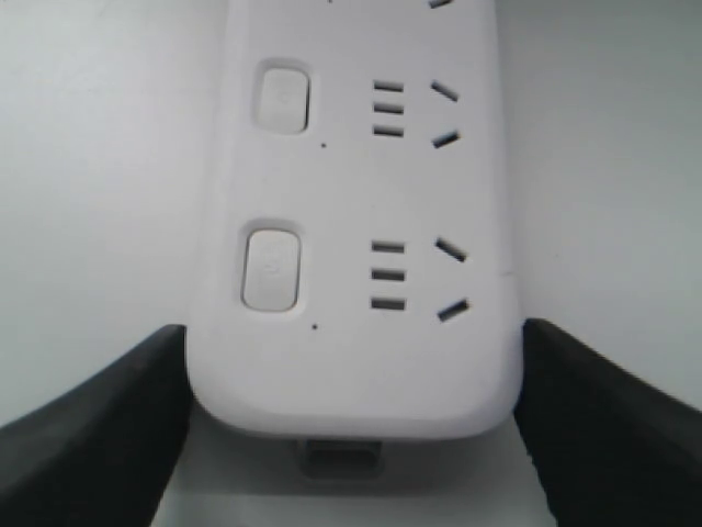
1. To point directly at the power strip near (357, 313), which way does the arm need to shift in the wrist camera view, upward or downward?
up
